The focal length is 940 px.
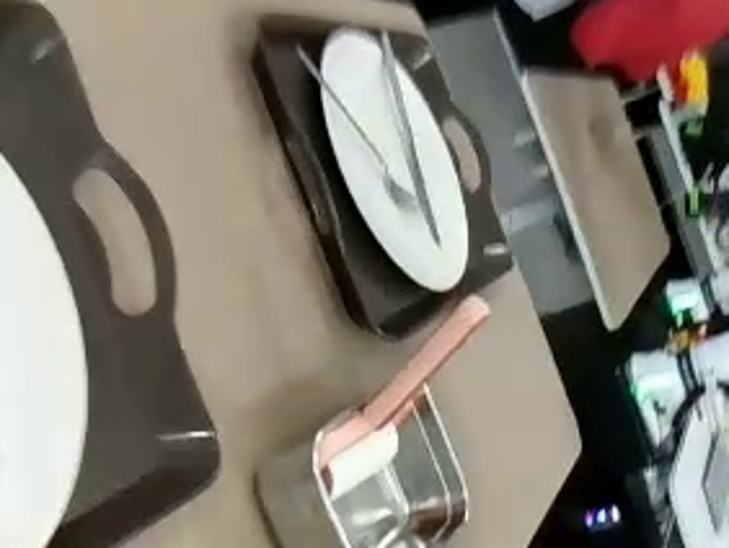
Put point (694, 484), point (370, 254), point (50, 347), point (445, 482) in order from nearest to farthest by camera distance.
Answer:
point (50, 347)
point (445, 482)
point (370, 254)
point (694, 484)

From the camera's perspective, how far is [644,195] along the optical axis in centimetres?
263.9

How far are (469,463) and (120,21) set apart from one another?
0.495 meters

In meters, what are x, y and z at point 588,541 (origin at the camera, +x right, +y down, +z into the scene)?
(0.622, 0.748, 2.502)

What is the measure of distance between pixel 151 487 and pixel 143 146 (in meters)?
0.222

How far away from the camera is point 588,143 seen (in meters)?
2.240

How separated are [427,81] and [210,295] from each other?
52.1 centimetres

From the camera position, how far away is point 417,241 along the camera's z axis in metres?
0.863

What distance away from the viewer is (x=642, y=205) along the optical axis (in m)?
2.585

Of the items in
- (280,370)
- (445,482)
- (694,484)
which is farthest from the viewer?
(694,484)

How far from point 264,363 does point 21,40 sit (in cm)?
26.5

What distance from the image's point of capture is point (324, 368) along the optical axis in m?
0.688

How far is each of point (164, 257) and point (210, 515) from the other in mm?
158

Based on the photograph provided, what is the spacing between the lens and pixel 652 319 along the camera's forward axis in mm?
2250

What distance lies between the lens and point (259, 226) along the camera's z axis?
675 millimetres

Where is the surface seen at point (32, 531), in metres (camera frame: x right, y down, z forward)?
(-0.148, 0.112, 0.388)

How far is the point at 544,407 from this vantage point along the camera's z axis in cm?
106.4

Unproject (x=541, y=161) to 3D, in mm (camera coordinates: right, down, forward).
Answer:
(361, -233, 1896)

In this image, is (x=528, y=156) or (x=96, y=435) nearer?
(x=96, y=435)

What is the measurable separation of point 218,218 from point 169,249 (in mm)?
68

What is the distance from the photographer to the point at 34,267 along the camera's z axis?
0.442 m

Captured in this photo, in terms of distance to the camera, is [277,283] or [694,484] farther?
[694,484]

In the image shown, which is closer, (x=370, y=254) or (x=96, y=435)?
(x=96, y=435)
